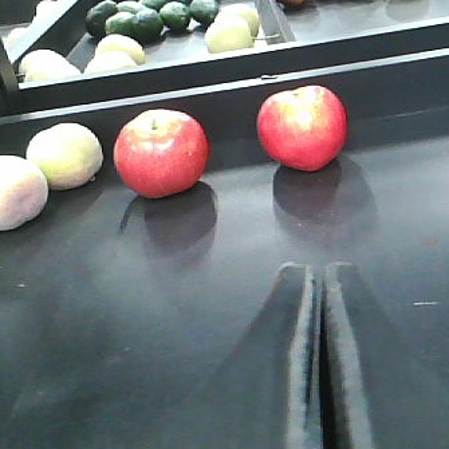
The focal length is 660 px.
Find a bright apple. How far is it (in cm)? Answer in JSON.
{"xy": [161, 148], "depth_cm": 69.3}
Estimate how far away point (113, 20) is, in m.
1.296
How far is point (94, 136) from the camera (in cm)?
80.7
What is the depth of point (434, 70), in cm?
82.8
